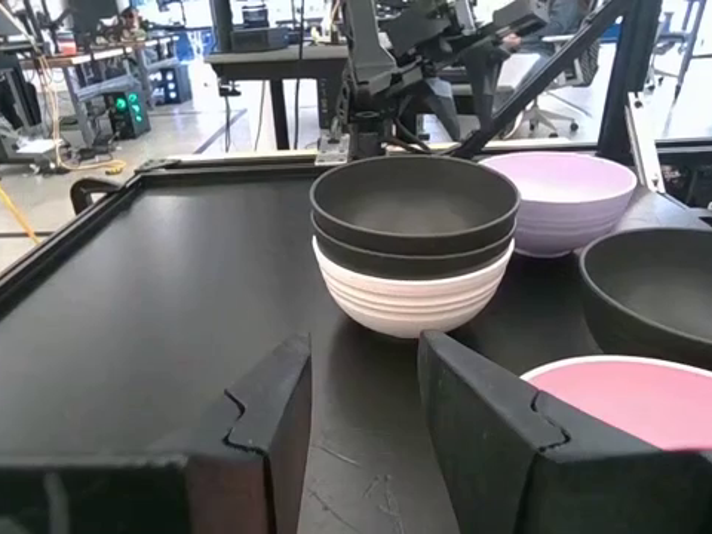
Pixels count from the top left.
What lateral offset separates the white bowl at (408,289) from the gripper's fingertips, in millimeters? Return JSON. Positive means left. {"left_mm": -44}
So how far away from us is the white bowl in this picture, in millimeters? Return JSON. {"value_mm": 306}
